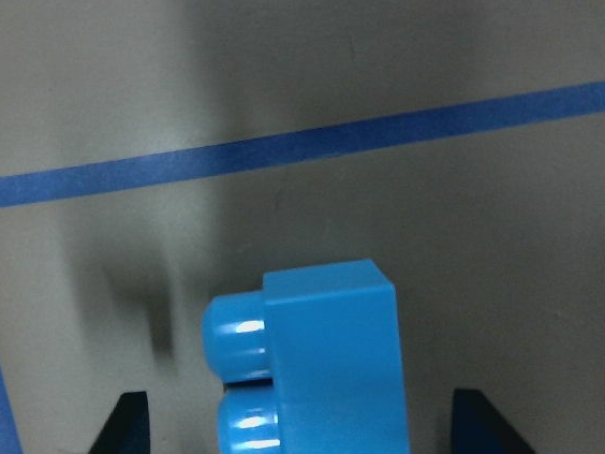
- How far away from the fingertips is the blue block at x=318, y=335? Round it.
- That's about 0.03m.
